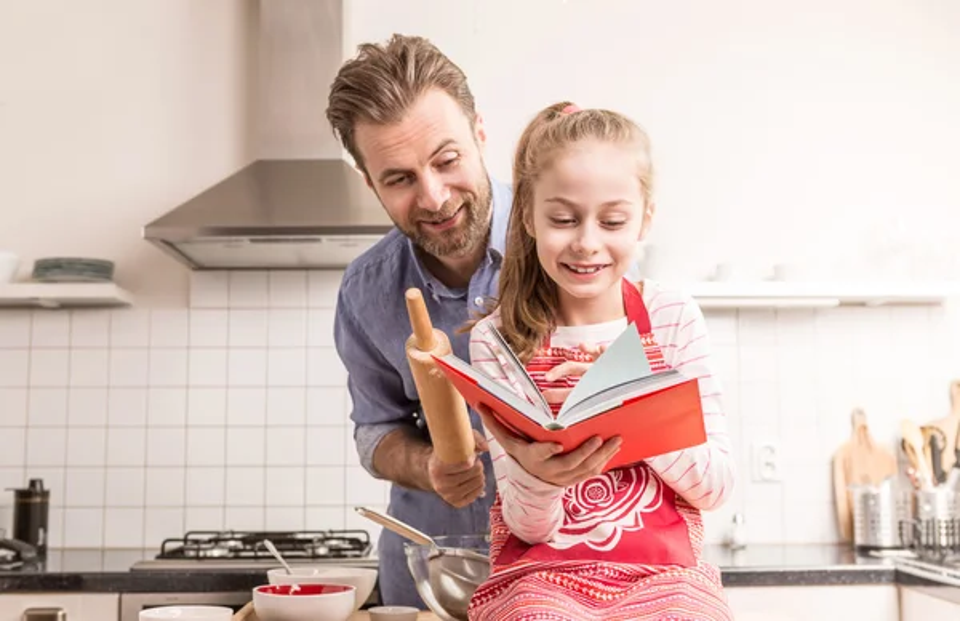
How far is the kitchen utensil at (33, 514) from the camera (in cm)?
309.0
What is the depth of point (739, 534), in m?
3.234
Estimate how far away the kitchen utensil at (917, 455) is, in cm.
324.0
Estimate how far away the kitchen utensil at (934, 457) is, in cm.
327.3
